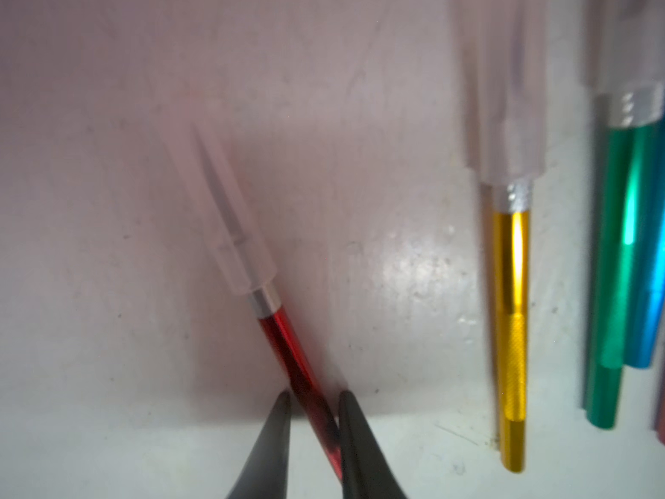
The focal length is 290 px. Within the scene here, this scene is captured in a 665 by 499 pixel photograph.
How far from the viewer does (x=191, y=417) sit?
9.3 cm

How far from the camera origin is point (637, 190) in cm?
7.4

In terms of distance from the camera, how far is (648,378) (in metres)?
0.105

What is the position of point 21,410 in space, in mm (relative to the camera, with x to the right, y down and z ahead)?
(-100, 48, 86)

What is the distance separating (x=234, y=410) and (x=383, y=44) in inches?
4.17

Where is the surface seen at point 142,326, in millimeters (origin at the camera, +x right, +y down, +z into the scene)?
(-55, 21, 79)

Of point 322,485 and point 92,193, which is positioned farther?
point 322,485

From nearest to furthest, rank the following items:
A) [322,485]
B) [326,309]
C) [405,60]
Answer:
[405,60], [326,309], [322,485]

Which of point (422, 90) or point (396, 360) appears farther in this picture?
point (396, 360)

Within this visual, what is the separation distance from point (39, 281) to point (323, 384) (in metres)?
0.085

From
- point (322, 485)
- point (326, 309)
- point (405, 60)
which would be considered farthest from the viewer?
point (322, 485)

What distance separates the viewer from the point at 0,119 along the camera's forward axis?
0.191ft

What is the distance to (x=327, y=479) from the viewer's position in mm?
110

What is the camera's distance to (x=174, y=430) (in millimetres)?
94

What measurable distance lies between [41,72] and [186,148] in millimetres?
32

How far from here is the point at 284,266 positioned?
0.254 ft

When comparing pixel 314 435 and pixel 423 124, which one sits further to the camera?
pixel 314 435

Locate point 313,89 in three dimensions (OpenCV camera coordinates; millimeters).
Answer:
(-4, -33, 63)

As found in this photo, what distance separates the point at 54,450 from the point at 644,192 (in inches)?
7.45

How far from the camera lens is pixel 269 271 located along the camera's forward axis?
0.254 ft

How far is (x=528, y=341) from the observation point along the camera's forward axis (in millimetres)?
95

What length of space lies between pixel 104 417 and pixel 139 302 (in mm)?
45

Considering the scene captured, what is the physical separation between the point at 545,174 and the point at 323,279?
0.203ft
